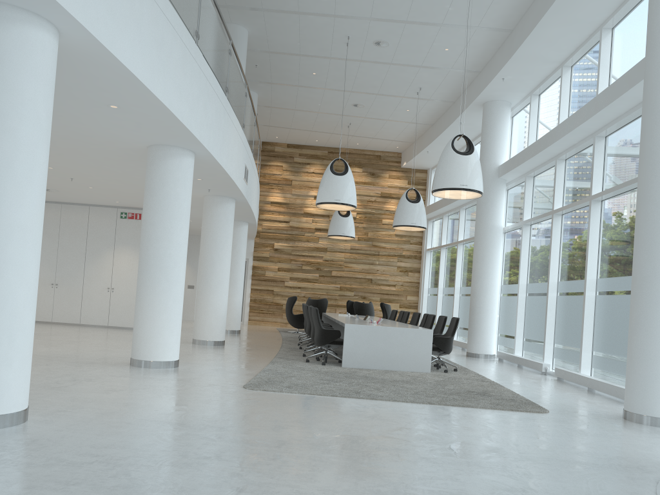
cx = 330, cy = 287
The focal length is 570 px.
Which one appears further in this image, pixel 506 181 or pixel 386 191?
pixel 386 191

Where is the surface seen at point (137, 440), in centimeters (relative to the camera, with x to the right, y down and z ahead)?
(-140, 112, 415)

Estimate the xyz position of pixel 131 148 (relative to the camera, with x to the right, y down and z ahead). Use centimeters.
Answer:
(-287, -201, 829)

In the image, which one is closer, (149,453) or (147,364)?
(149,453)

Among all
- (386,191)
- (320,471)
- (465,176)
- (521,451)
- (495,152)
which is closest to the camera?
(320,471)

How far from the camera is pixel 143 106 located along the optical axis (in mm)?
6293

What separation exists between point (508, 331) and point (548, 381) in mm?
4085

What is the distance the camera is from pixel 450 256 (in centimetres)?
1864

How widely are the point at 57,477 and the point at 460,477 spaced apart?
98.4 inches

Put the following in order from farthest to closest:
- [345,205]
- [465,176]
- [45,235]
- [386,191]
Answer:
[386,191] → [45,235] → [345,205] → [465,176]

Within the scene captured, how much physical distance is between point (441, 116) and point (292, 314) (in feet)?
24.1

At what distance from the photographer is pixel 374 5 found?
10.8 metres

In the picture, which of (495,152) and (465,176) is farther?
(495,152)

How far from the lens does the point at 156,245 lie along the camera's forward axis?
7904 millimetres

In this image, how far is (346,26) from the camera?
1166cm

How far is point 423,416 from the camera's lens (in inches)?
230

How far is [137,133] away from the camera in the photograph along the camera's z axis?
24.4 feet

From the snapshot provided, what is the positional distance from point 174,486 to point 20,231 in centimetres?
234

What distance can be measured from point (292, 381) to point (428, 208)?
43.5 feet

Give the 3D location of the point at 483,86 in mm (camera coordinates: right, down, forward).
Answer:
(3518, -4601, 13080)

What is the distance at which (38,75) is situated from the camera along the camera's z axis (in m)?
4.32

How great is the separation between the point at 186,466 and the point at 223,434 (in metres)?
0.89

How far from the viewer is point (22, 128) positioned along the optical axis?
4.24 metres
